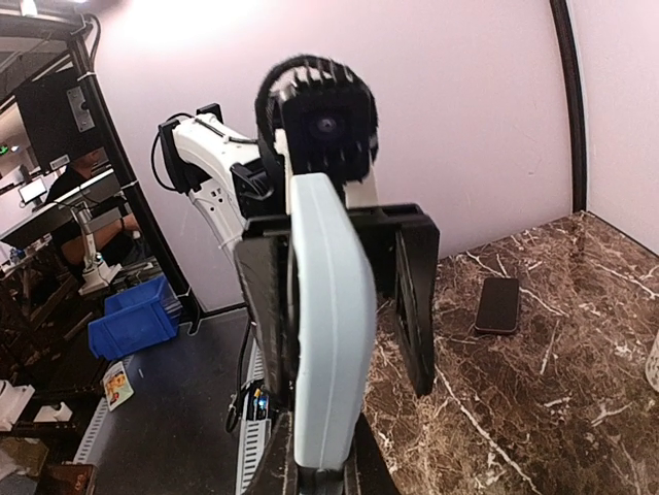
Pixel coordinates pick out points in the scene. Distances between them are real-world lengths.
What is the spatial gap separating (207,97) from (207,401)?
0.561 m

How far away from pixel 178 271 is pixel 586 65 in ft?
3.452

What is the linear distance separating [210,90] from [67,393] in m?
0.753

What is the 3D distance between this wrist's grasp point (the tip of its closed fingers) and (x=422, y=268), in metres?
0.090

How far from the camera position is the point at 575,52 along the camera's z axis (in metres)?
0.568

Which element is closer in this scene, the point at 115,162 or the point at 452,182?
the point at 115,162

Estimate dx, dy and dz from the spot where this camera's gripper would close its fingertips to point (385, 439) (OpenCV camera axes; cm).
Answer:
(8.6, 20.0, 32.1)

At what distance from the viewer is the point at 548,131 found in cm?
68.2

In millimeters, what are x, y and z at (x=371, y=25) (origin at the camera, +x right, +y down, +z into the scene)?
(97, -422, 574)

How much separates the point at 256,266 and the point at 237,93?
1.844 ft

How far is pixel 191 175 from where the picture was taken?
0.479 meters

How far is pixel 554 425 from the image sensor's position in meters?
0.336

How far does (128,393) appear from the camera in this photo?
0.622 m

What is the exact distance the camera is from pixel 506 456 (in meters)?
0.331

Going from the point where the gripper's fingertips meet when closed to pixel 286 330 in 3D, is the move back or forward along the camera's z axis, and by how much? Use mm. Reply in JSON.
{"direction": "forward", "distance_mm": 45}

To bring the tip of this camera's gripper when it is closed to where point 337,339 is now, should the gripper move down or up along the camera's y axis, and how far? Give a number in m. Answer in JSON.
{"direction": "up", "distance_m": 0.037}

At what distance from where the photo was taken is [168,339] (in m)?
0.768

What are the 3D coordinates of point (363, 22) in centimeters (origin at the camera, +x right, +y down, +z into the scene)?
(8.3, -42.6, 57.0)

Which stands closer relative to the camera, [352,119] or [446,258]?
[352,119]

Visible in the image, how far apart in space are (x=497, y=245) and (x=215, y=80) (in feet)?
2.214

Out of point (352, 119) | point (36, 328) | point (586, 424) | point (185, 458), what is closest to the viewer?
point (352, 119)

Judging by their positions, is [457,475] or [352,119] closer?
[352,119]

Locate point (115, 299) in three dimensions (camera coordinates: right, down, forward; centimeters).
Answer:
(-52.6, 13.2, 80.1)

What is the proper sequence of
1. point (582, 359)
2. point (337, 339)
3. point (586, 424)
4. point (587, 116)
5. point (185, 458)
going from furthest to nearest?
point (587, 116) > point (185, 458) > point (582, 359) > point (586, 424) > point (337, 339)

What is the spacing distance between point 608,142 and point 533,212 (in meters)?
0.260

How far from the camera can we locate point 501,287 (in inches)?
23.06

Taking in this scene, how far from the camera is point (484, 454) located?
34.6cm
